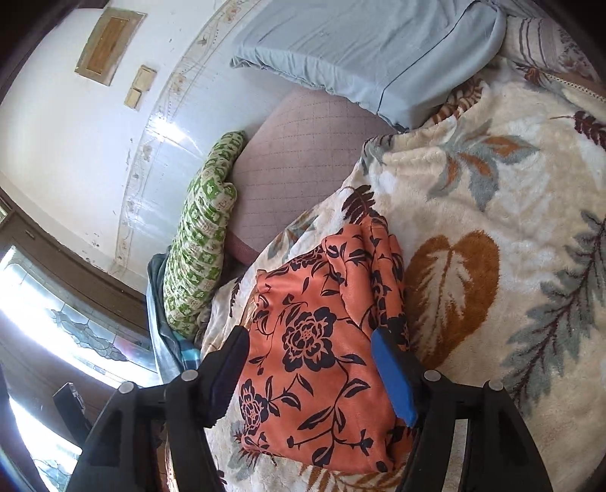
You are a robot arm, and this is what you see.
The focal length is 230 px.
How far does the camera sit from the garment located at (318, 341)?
Roughly 7.9 inches from the viewpoint.
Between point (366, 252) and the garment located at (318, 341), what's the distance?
~3.8 inches
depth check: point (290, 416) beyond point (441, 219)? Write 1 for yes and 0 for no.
0
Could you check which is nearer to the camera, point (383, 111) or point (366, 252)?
The closer one is point (366, 252).
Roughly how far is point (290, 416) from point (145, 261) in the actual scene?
It's about 50.3 inches.
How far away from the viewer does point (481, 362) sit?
Around 4.9 inches.
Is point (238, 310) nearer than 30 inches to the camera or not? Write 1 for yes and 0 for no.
1
